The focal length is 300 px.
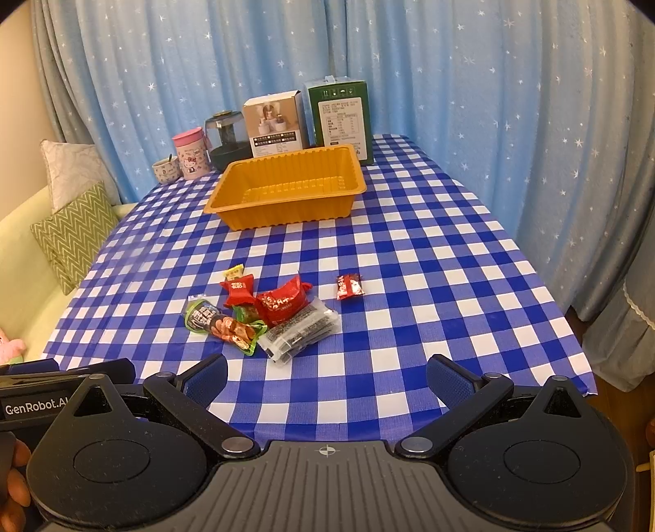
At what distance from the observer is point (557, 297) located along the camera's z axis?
1063 mm

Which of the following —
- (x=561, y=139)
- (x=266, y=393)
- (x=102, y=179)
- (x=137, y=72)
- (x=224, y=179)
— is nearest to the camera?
(x=266, y=393)

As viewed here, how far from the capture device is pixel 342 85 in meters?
0.55

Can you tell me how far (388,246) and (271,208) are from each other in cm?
20.0

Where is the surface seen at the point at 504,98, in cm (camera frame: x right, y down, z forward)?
(56.8, -58.9, 72.4)

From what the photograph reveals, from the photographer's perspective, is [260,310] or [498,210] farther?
[498,210]

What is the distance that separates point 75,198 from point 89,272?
2.912 ft

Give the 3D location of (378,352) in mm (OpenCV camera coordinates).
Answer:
(55, 73, 313)

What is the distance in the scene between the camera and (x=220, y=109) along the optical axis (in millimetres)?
938

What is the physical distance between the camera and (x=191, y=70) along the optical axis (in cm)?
84.1

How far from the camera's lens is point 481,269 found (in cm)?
38.2

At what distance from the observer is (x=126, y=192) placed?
1307 millimetres

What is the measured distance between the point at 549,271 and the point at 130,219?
1.49 metres

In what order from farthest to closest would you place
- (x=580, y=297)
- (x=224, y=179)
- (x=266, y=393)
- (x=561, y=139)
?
(x=580, y=297)
(x=561, y=139)
(x=224, y=179)
(x=266, y=393)

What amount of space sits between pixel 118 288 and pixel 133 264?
0.07 metres

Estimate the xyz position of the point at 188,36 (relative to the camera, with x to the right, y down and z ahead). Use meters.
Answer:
(-0.494, -0.880, 0.739)

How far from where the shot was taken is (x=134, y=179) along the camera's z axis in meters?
1.25

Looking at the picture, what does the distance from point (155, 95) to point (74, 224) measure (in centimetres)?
65.8

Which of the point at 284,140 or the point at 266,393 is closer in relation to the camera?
the point at 266,393

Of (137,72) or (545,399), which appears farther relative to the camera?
(137,72)

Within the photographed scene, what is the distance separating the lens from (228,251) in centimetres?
49.2

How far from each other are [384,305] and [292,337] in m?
0.12

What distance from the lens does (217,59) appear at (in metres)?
0.80
